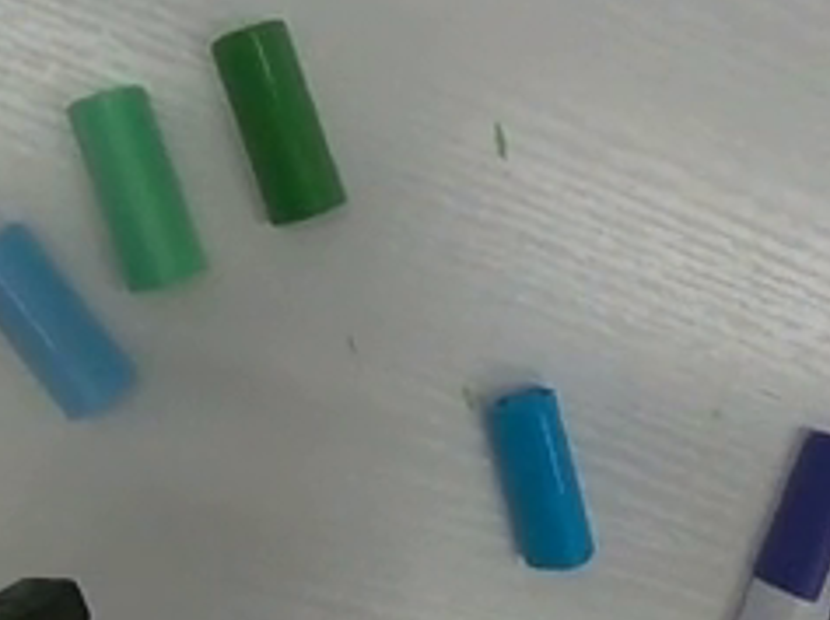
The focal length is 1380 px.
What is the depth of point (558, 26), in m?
0.227
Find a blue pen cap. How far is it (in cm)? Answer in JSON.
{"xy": [807, 527], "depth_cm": 25.0}
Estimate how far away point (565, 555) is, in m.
0.237
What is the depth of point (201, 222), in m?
0.218
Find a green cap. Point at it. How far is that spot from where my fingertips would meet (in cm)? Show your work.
Where the fingertips would meet: pixel (457, 607), depth ~ 14.9 cm
Green cap: pixel (257, 61), depth ~ 20.7 cm
Ahead = object depth - fingertip depth = 20.7 - 14.9 = 5.8 cm
Right of the fingertips ~ -3.3 cm
Down from the fingertips ~ -7.6 cm
Distance = sqrt(ahead**2 + right**2 + down**2) = sqrt(5.8**2 + (-3.3)**2 + (-7.6)**2) = 10.1 cm
